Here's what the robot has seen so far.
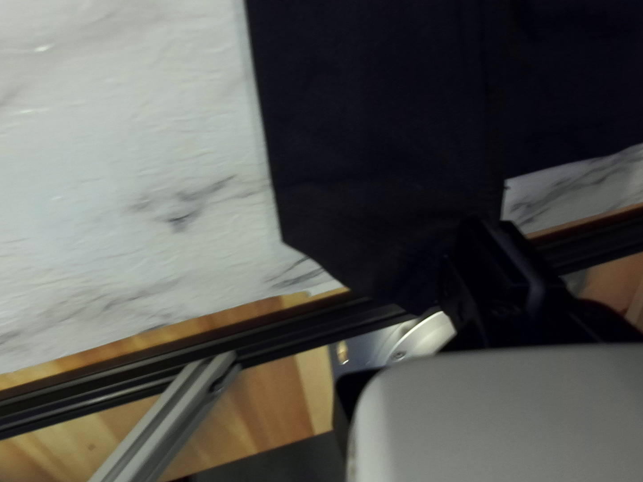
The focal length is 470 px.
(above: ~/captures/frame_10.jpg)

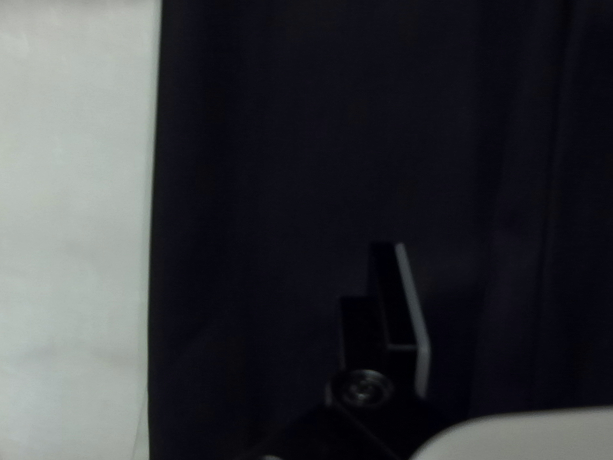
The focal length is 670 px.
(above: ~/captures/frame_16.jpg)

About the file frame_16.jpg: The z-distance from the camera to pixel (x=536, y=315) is 8.3 in.
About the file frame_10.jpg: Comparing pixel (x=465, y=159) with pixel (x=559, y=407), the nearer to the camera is pixel (x=559, y=407).
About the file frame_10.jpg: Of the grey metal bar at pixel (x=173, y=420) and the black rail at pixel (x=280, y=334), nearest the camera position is the grey metal bar.
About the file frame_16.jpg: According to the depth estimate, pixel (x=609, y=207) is 7.9 in from the camera.
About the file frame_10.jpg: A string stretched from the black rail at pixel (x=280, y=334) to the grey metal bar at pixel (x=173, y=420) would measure 3.0 in.
